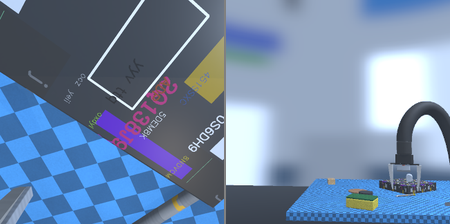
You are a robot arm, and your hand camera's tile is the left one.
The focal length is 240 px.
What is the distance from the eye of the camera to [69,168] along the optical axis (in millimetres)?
122

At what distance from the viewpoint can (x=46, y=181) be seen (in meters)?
0.13

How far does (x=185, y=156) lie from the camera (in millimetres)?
67

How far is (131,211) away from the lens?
12.9cm

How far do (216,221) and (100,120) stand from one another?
0.10 meters

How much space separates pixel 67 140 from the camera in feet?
0.38

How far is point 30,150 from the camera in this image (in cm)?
12.0

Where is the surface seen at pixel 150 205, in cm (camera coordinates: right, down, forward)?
(2.1, 5.0, 12.6)

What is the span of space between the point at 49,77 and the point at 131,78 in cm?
2.0

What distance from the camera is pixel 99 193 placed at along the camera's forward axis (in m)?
0.13

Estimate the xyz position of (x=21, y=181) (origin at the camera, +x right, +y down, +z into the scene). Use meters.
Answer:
(-0.045, 0.035, 0.129)

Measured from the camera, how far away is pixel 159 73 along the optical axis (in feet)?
0.19

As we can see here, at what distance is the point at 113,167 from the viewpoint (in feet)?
0.39

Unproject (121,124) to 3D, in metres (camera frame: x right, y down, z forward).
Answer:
(0.003, 0.003, 0.065)

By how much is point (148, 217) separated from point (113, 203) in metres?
0.02
